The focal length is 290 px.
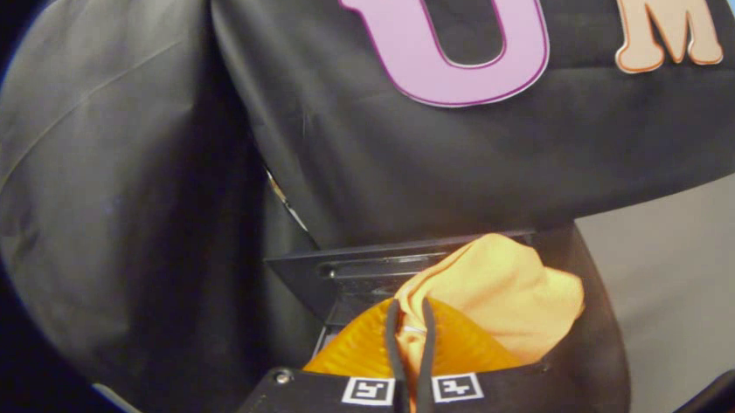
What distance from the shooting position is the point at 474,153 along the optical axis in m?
0.461

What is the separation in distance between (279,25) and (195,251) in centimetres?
43.7

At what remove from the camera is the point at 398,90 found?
1.430ft

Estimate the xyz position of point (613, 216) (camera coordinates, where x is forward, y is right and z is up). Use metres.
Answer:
(0.218, 0.254, -0.018)

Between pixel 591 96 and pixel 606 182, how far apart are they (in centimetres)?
19.6

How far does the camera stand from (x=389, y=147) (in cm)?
50.2

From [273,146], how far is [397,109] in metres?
0.224

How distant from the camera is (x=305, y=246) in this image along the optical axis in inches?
22.72

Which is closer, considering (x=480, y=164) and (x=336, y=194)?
(x=480, y=164)

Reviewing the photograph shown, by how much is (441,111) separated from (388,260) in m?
0.292

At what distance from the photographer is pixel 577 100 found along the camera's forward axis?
33.1cm

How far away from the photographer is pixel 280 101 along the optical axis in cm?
43.8

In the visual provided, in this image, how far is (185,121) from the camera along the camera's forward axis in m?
0.344

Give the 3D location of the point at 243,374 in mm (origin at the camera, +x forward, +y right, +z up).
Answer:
(444, -270, -393)

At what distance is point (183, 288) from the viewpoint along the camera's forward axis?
366 millimetres

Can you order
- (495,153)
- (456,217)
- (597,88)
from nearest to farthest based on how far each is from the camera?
(597,88), (495,153), (456,217)

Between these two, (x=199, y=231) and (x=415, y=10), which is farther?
(x=199, y=231)
